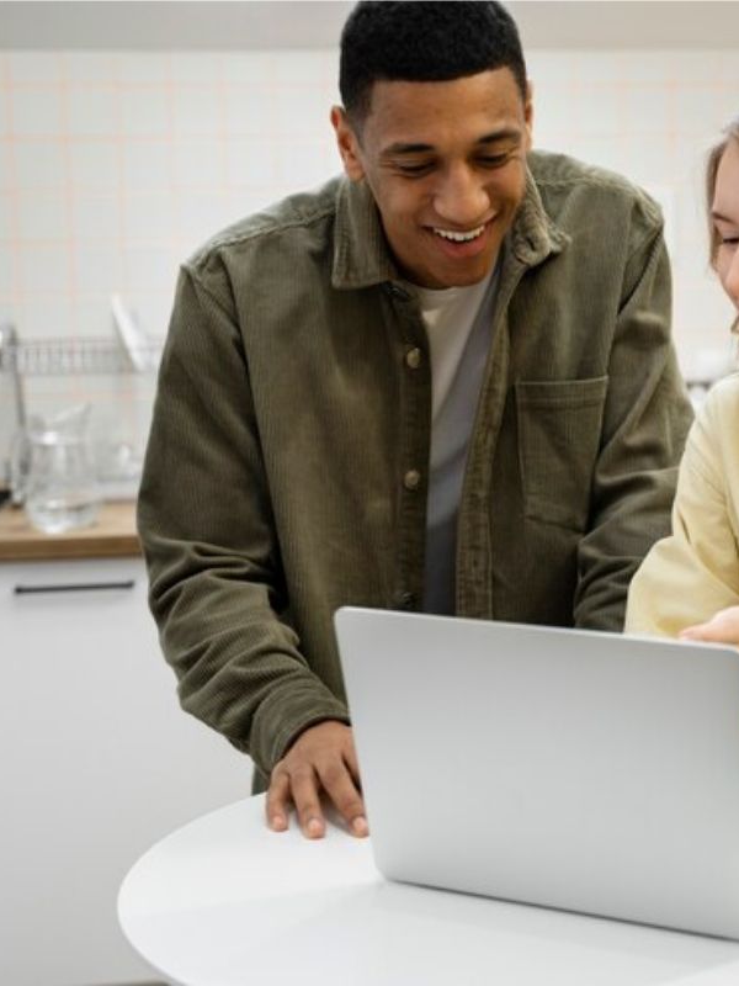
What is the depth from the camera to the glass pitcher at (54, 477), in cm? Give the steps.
Edges: (49, 415), (64, 532)
True size parallel to the image plane ≈ 21.0 cm
Size in the image = sqrt((64 - 49)^2 + (532 - 415)^2) = 118 px
Focal length ≈ 1910 px
Depth = focal length * true size / size in the image = 1910 * 21.0 / 118 = 339.9 cm
